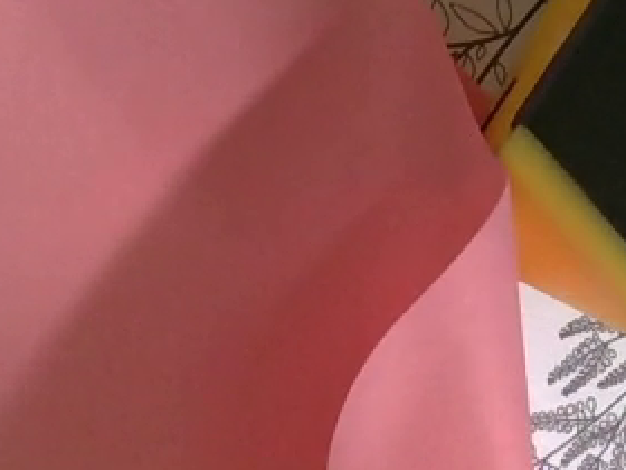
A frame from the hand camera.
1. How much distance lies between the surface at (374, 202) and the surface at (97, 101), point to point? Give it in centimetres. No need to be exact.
Approximately 4 centimetres.
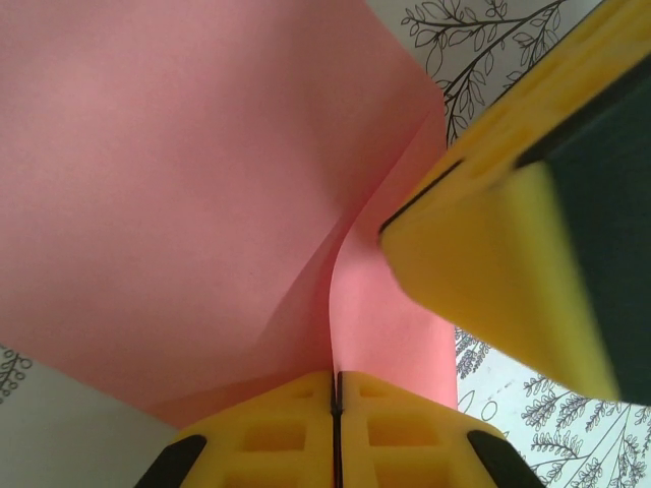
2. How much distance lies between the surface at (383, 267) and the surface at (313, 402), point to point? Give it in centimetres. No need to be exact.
Approximately 4 centimetres.
